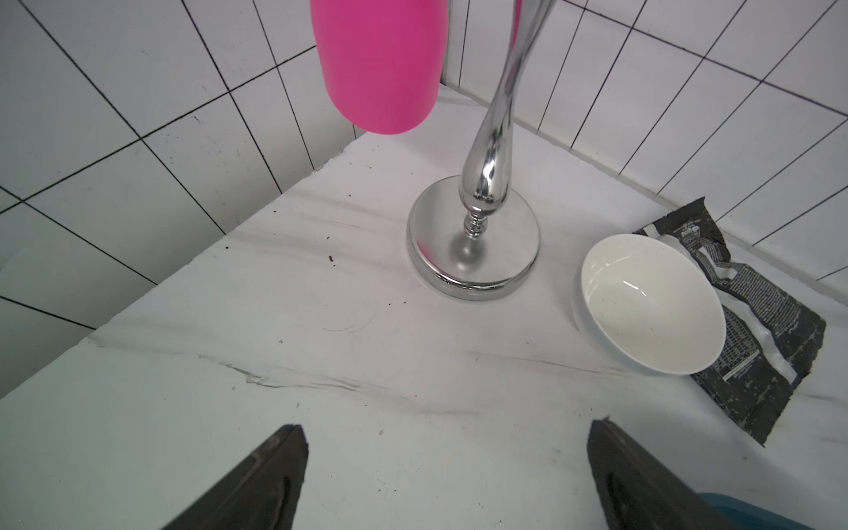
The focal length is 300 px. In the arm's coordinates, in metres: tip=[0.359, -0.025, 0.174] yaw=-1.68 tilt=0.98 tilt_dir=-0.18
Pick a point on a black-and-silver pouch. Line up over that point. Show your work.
Black-and-silver pouch: at (757, 322)
Where the gripper would land: (416, 440)
Error right in the picture ≈ 0.330 m
Error up in the picture ≈ 0.095 m
Picture right, in the arm's axes = (cos(yaw), sin(yaw)) = (cos(-1.68), sin(-1.68)) = (-0.109, -0.994)
Picture up, in the arm's axes = (-sin(yaw), cos(yaw)) = (0.994, -0.109)
Move = error right · picture right + error up · picture up = 0.330 · (-0.109, -0.994) + 0.095 · (0.994, -0.109) = (0.058, -0.338) m
Goal = tip + move = (0.359, -0.025) + (0.058, -0.338) = (0.417, -0.363) m
Length of the move = √(0.058² + (-0.338)²) = 0.343 m
Lined up before moving (within 0.02 m)? 0.343 ≥ 0.02, so no
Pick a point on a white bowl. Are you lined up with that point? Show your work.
White bowl: at (652, 303)
Where the gripper would land: (416, 440)
Error right in the picture ≈ 0.220 m
Error up in the picture ≈ 0.109 m
Picture right, in the arm's axes = (cos(yaw), sin(yaw)) = (cos(-1.68), sin(-1.68)) = (-0.109, -0.994)
Picture up, in the arm's axes = (-sin(yaw), cos(yaw)) = (0.994, -0.109)
Move = error right · picture right + error up · picture up = 0.220 · (-0.109, -0.994) + 0.109 · (0.994, -0.109) = (0.084, -0.231) m
Goal = tip + move = (0.359, -0.025) + (0.084, -0.231) = (0.443, -0.256) m
Length of the move = √(0.084² + (-0.231)²) = 0.246 m
Lined up (within 0.02 m)? 0.246 ≥ 0.02, so no
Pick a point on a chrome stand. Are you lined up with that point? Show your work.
Chrome stand: at (473, 238)
Where the gripper would land: (416, 440)
Error right in the picture ≈ 0.051 m
Error up in the picture ≈ 0.173 m
Picture right, in the arm's axes = (cos(yaw), sin(yaw)) = (cos(-1.68), sin(-1.68)) = (-0.109, -0.994)
Picture up, in the arm's axes = (-sin(yaw), cos(yaw)) = (0.994, -0.109)
Move = error right · picture right + error up · picture up = 0.051 · (-0.109, -0.994) + 0.173 · (0.994, -0.109) = (0.166, -0.070) m
Goal = tip + move = (0.359, -0.025) + (0.166, -0.070) = (0.525, -0.095) m
Length of the move = √(0.166² + (-0.070)²) = 0.180 m
Lined up (within 0.02 m)? 0.180 ≥ 0.02, so no
